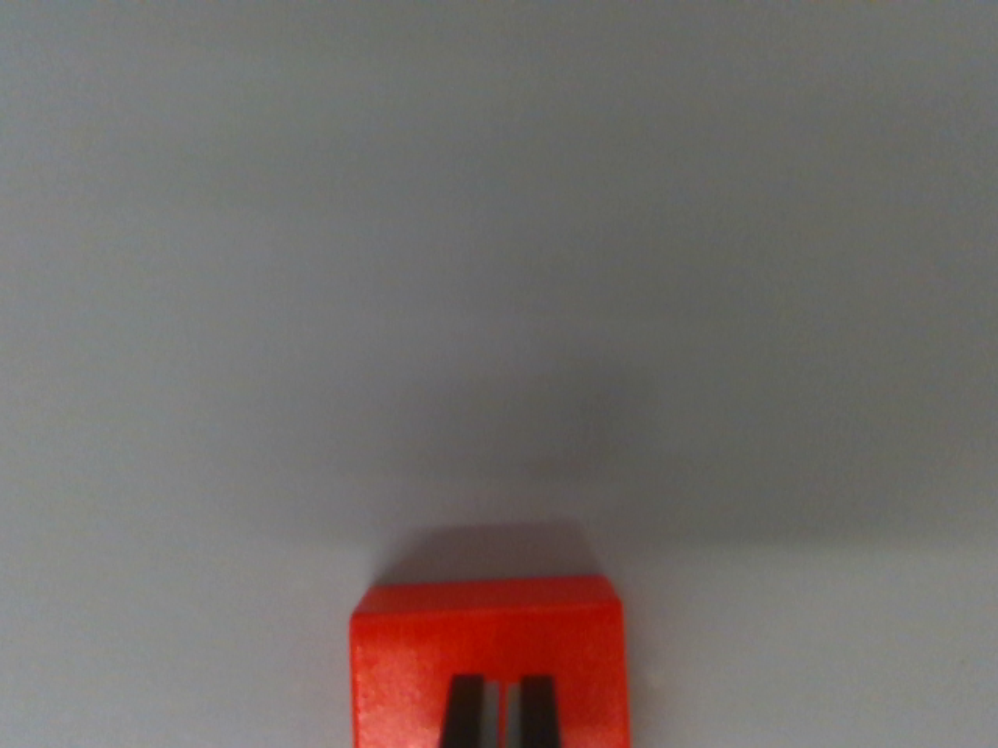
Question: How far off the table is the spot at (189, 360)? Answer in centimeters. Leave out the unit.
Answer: 0.0

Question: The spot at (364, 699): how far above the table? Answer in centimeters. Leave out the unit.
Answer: 2.0

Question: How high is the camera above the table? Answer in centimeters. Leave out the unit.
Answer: 16.9

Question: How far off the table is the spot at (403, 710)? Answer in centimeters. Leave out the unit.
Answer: 2.1

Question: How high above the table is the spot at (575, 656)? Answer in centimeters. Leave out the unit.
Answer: 2.0

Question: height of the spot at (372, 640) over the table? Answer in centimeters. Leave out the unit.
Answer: 2.0

